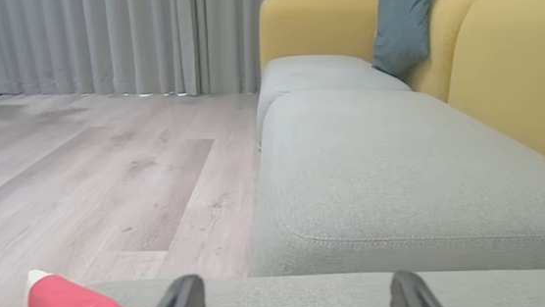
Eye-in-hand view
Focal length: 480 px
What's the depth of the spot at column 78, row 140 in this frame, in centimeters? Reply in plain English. The range from the camera to the spot at column 78, row 140 is 247.1cm.
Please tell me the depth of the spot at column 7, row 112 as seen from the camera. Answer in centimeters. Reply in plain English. Relative to the camera, the spot at column 7, row 112 sits at a depth of 320.6cm.
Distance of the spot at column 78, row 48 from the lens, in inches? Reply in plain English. The spot at column 78, row 48 lies at roughly 148.6in from the camera.
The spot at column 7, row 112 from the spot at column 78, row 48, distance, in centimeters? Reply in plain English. From the spot at column 7, row 112 to the spot at column 78, row 48 it is 80.3cm.
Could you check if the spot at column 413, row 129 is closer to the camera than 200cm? Yes.
